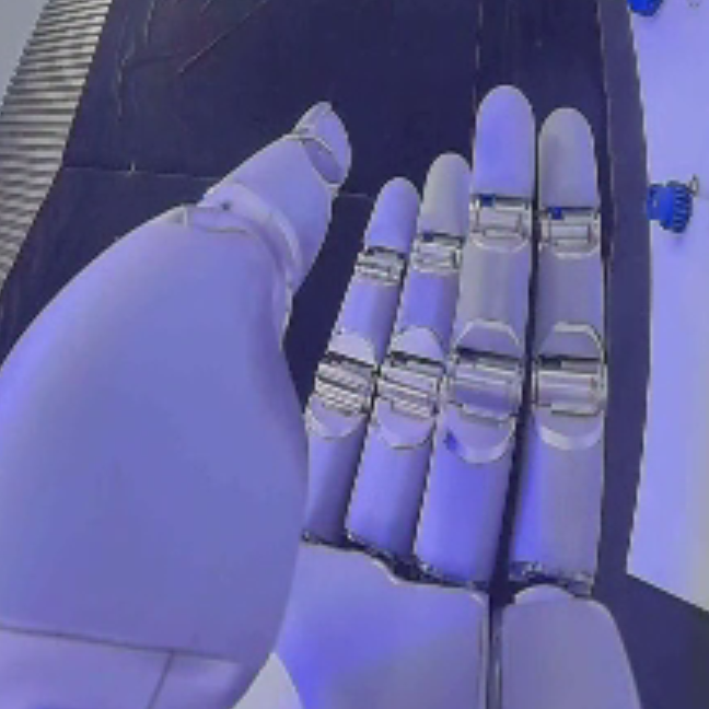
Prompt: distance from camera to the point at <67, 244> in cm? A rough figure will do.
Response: 89

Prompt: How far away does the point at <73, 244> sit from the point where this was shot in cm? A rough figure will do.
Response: 89

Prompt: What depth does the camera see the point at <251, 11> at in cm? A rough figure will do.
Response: 87

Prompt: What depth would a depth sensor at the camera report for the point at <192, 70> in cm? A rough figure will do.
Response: 88

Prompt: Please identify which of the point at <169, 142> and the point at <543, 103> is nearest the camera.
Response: point at <543, 103>

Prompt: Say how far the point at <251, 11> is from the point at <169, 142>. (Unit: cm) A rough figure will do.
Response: 32

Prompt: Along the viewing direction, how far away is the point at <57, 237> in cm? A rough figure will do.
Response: 90

